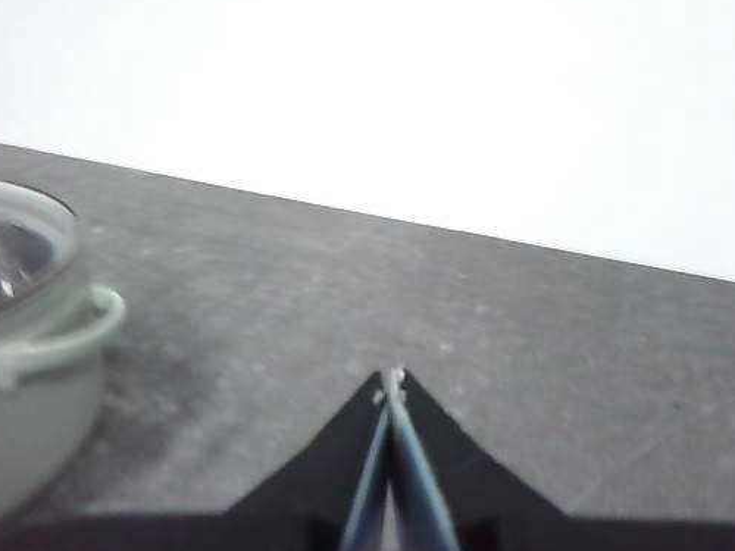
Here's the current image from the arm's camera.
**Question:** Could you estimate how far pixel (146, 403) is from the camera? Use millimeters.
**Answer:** 472 mm.

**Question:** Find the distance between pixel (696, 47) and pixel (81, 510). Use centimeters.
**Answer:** 66.3 cm.

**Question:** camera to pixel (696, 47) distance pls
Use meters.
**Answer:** 0.650 m.

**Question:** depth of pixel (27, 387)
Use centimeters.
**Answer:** 33.0 cm.

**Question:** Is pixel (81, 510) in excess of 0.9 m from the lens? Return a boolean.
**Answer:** False

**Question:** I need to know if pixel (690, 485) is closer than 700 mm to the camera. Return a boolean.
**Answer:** True

